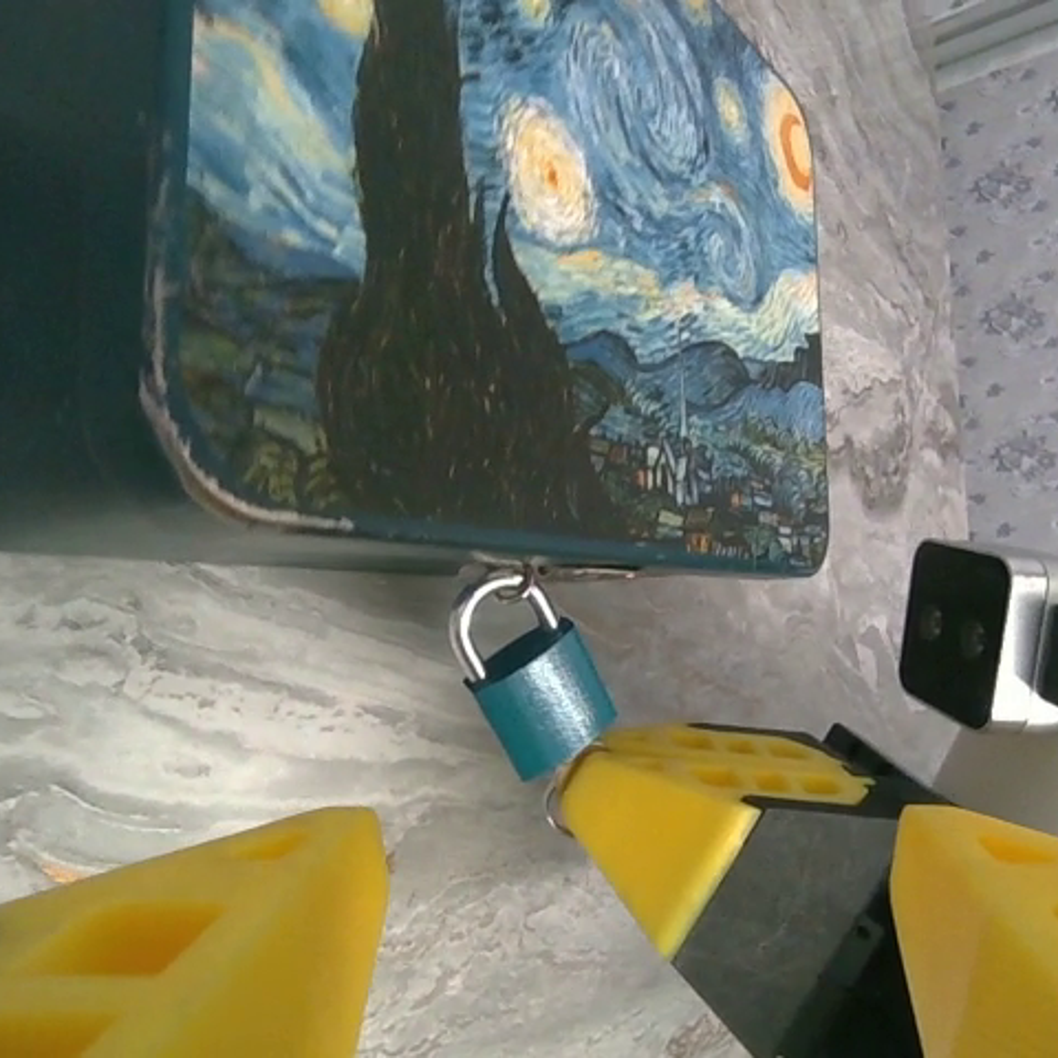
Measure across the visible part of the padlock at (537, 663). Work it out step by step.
Actual size ≈ 2.4 cm
Endpoints: (476, 700), (582, 637)
Size in the image = √((582 − 476)² + (700 − 637)²) = 123 px
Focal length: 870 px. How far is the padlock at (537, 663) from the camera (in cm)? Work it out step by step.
Distance from the camera = focal length × actual size / size in the image = 870 × 2.4 / 123 = 17.0 cm
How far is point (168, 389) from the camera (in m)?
0.087
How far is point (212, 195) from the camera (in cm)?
9.1
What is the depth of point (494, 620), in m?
0.227
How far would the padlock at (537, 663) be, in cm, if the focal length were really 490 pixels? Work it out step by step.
Distance from the camera = focal length × actual size / size in the image = 490 × 2.4 / 123 = 9.6 cm
